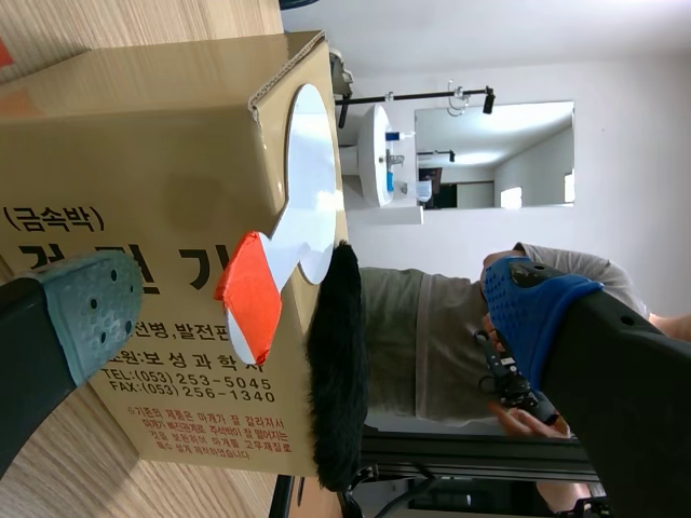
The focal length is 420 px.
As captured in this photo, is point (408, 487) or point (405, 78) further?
point (405, 78)

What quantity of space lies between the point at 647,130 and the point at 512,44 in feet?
2.842

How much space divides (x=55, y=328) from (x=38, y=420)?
0.065 feet

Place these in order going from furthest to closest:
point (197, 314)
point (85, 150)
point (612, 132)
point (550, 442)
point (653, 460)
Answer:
point (612, 132) > point (550, 442) > point (197, 314) > point (85, 150) > point (653, 460)

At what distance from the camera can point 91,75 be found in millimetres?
139

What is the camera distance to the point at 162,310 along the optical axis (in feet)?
0.465

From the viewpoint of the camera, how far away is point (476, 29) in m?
1.878

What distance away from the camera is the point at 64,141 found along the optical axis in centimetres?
10.9

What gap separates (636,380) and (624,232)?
8.572 ft

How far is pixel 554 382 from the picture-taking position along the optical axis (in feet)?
0.285

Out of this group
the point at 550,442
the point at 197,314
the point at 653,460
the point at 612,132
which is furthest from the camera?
the point at 612,132

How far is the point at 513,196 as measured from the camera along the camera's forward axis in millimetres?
2467

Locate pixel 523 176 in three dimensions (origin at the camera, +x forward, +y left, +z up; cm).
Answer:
(244.3, -99.5, 46.5)

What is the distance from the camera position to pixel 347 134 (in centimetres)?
236.9

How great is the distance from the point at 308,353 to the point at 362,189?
2140 mm

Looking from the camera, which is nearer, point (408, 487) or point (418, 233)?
point (408, 487)

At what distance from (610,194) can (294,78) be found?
2.559 m

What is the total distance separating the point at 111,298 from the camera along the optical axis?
10.1 centimetres

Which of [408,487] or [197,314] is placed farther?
[408,487]

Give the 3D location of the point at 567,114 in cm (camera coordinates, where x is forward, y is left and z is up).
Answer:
(229.1, -118.1, 77.6)

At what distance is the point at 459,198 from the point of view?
2.531 metres

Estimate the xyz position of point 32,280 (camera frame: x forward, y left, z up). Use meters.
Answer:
(0.085, 0.065, -0.005)

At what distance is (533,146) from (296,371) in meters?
2.585
